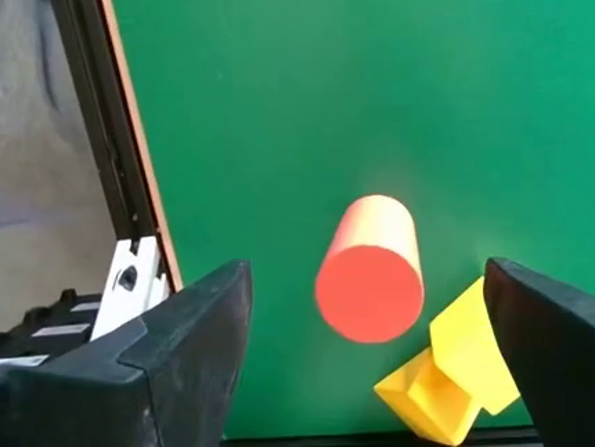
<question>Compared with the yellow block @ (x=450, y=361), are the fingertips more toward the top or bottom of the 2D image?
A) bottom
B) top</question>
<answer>B</answer>
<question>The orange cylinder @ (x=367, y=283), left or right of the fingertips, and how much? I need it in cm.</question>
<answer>left 0.1 cm</answer>
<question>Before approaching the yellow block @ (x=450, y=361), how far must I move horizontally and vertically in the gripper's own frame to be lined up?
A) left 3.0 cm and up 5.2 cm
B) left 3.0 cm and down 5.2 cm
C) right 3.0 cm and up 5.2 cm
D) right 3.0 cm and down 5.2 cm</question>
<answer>D</answer>
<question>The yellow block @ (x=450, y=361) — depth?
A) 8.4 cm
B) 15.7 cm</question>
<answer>B</answer>
